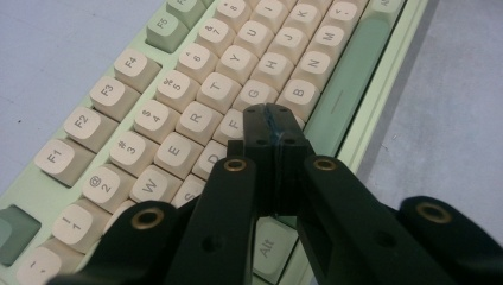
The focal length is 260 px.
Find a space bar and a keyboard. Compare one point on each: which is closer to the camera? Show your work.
Space bar: at (329, 121), depth ≈ 11.7 cm
Keyboard: at (221, 56), depth ≈ 13.8 cm
Depths: 11.7 < 13.8
Answer: space bar
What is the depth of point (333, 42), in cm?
13.2
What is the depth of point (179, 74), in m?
0.129
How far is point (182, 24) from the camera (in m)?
0.143
